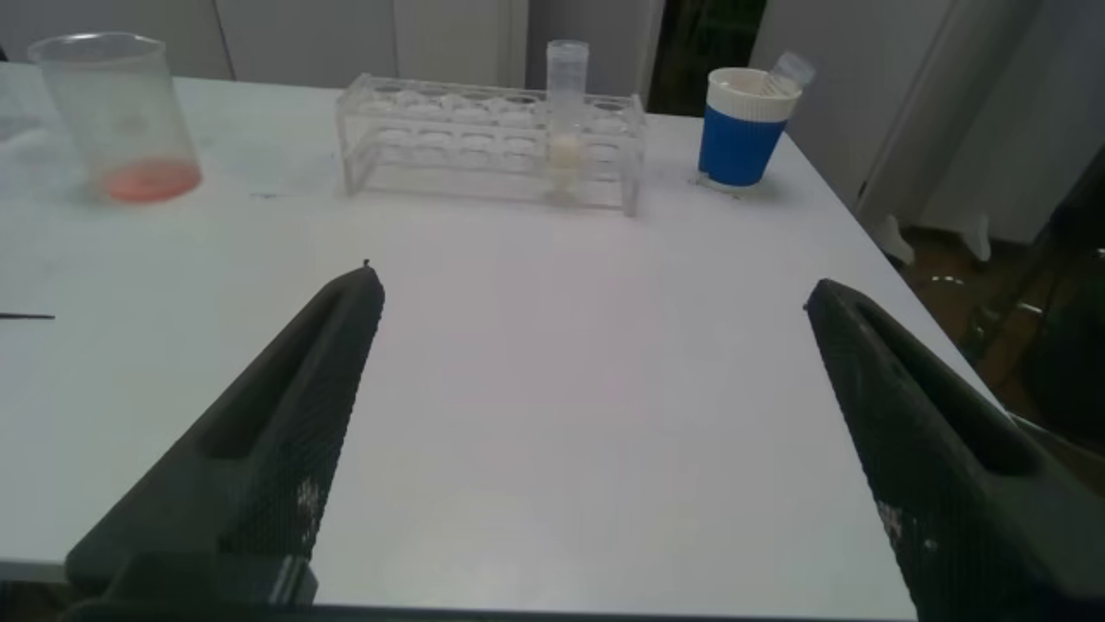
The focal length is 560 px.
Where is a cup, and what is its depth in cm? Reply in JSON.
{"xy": [106, 69], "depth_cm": 36.9}
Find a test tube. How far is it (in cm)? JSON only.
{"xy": [565, 52], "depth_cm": 40.5}
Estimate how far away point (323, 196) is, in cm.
45.4
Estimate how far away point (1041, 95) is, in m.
1.53
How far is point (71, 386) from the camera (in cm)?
28.6
